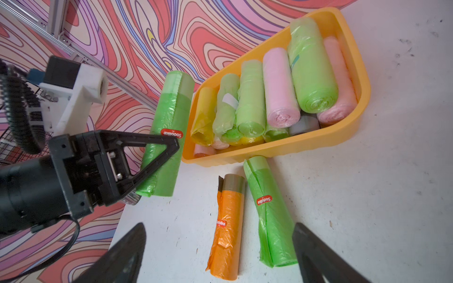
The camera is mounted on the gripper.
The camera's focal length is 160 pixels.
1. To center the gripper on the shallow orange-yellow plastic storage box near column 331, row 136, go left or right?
right
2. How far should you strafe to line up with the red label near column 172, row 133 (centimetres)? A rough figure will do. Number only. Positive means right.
-6
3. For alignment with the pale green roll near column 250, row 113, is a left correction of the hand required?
no
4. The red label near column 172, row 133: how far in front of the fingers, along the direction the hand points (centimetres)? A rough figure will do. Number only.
11
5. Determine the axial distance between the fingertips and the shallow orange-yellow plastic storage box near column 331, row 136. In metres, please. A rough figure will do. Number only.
0.12
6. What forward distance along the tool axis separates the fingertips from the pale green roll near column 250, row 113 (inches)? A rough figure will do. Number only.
7
